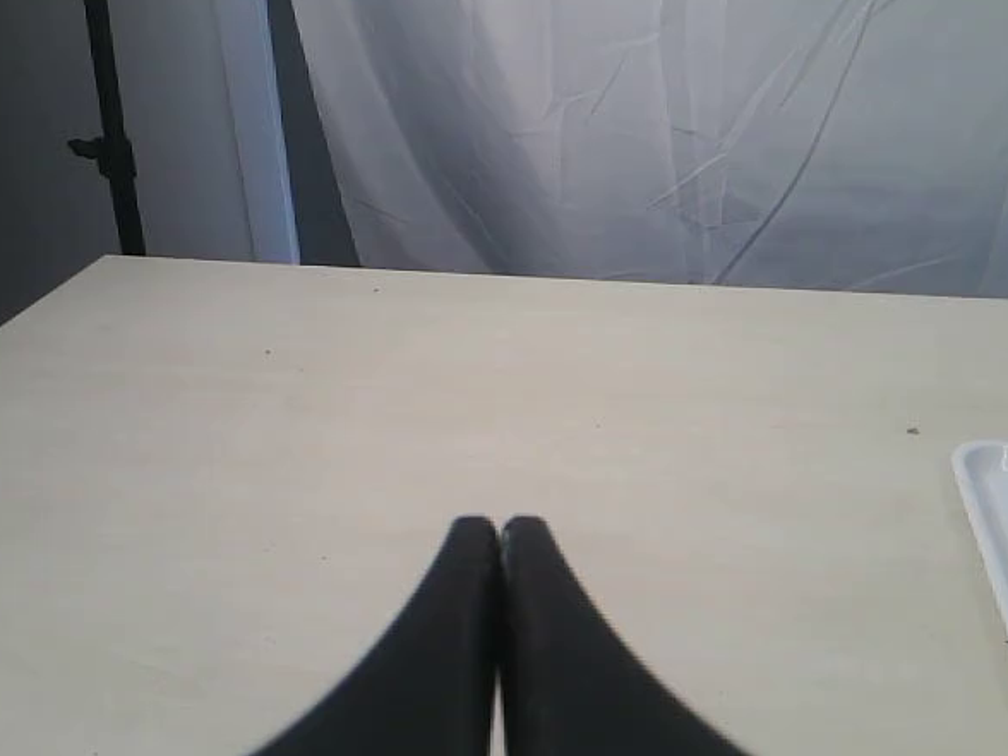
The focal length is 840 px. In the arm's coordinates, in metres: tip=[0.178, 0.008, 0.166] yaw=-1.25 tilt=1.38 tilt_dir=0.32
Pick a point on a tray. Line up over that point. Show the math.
Tray: pixel (1002, 492)
Spot straight below the gripper: below the picture
Error right in the picture ≈ 0.267 m
Error up in the picture ≈ 0.258 m
Picture right, in the arm's axes = (cos(yaw), sin(yaw)) = (cos(-1.25), sin(-1.25)) = (0.315, -0.949)
Picture up, in the arm's axes = (-sin(yaw), cos(yaw)) = (0.949, 0.315)
Move = error right × picture right + error up × picture up = 0.267 × (0.315, -0.949) + 0.258 × (0.949, 0.315) = (0.329, -0.172) m
Target = tip + move = (0.178, 0.008) + (0.329, -0.172) = (0.507, -0.164) m
Distance to move = √(0.329² + (-0.172)²) = 0.371 m
Already lined up (within 0.02 m)? 0.371 ≥ 0.02, so no
